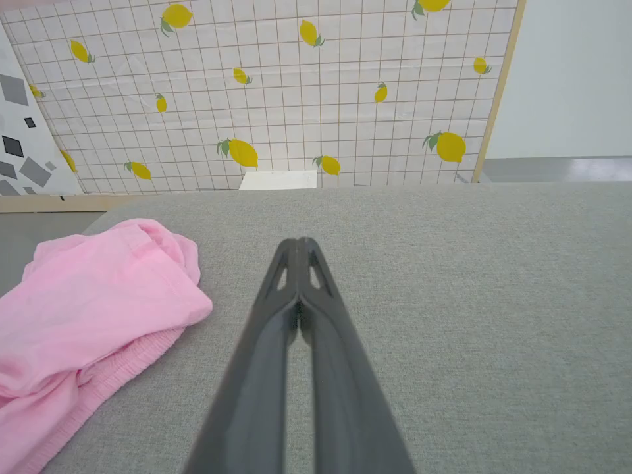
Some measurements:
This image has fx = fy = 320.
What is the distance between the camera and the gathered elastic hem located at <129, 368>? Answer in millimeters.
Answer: about 219 millimetres
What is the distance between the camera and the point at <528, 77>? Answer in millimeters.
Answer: about 983 millimetres
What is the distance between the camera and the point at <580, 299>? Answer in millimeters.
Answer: about 287 millimetres
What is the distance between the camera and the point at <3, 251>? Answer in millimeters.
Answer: about 938 millimetres
